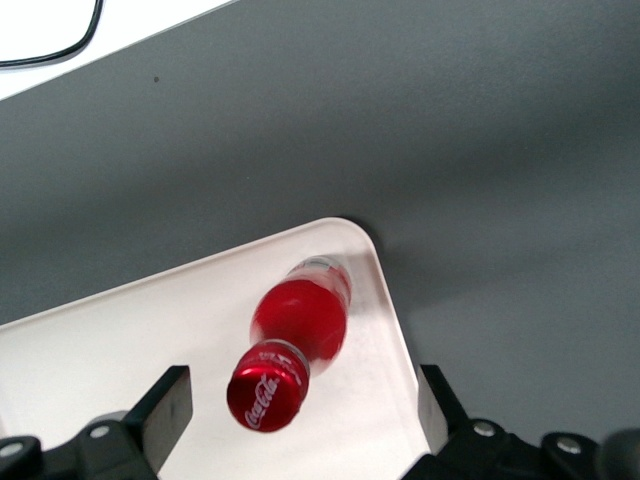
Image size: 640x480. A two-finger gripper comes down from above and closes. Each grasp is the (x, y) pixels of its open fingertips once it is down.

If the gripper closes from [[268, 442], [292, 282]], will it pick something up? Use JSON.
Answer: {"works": true}

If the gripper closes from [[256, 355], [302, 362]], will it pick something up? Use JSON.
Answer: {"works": false, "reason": "too_narrow"}

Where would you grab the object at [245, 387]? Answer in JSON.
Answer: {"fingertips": [[227, 338], [331, 389]]}

